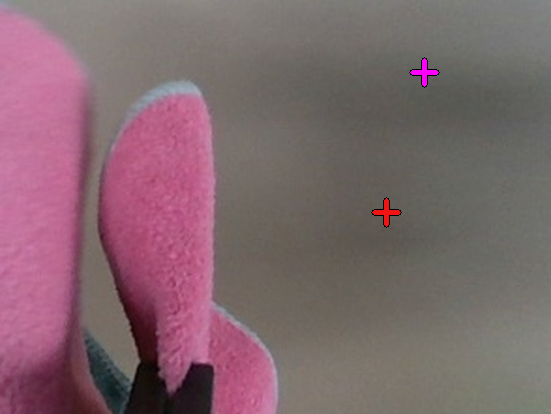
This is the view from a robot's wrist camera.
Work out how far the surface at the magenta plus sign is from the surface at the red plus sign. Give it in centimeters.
11.0 centimetres

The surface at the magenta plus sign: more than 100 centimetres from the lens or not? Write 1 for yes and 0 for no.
0

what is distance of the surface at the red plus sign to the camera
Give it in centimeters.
56.3 centimetres

